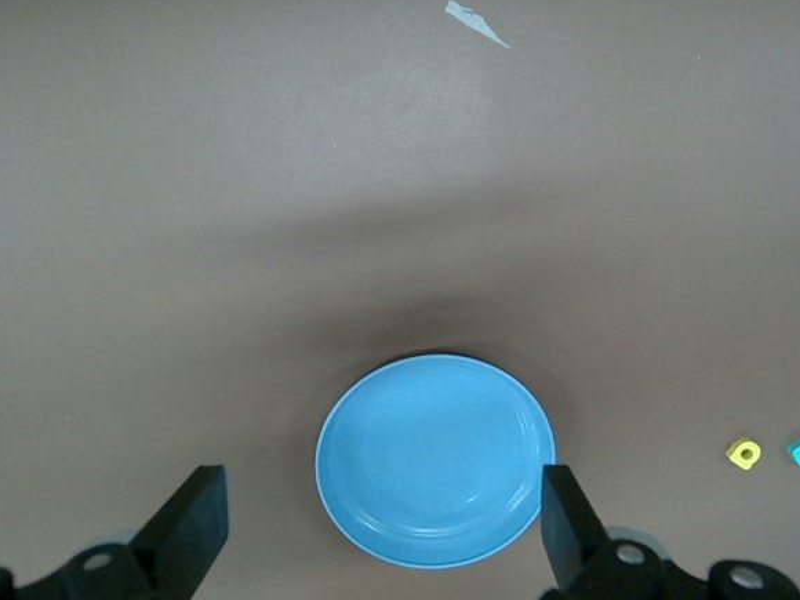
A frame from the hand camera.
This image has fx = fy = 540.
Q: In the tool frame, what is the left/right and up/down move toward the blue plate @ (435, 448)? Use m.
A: Right: 0.023 m / down: 0.111 m.
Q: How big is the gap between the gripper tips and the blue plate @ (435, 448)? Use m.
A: 0.305 m.
